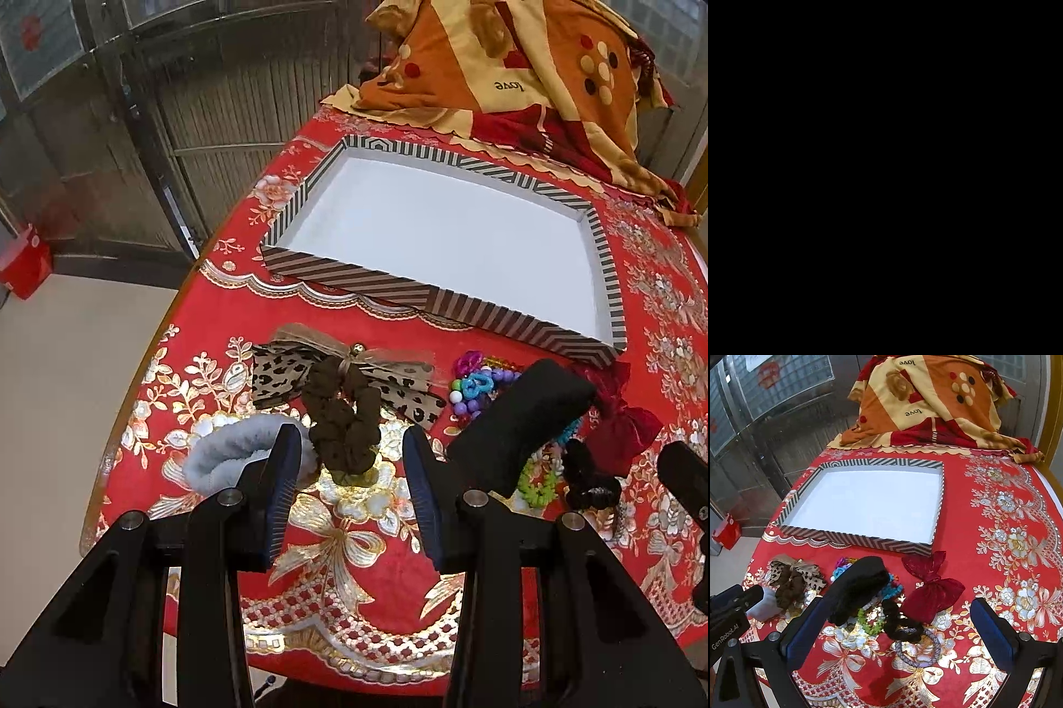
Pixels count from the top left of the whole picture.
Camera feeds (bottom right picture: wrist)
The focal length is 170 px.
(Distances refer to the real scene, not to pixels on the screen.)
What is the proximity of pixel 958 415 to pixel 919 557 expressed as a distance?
1.655 feet

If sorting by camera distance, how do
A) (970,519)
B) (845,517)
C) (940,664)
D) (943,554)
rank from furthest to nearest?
(845,517), (970,519), (943,554), (940,664)

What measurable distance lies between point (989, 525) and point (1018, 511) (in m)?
0.097

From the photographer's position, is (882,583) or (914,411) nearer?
(882,583)

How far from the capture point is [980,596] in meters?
0.210

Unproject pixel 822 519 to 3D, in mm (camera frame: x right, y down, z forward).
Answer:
(-137, -28, 353)

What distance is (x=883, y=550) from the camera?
28.3cm

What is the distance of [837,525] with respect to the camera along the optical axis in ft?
1.089

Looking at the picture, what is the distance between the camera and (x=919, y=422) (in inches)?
20.05

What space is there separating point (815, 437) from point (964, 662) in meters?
1.099

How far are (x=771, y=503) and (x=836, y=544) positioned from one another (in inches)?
54.25

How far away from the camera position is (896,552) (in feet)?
0.909

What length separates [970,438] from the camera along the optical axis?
45.7 centimetres

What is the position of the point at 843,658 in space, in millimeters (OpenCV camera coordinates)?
(-63, 172, 187)

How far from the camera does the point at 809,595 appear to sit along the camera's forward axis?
9.98 inches

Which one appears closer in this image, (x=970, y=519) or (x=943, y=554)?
(x=943, y=554)

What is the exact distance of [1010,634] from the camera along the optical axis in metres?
0.057
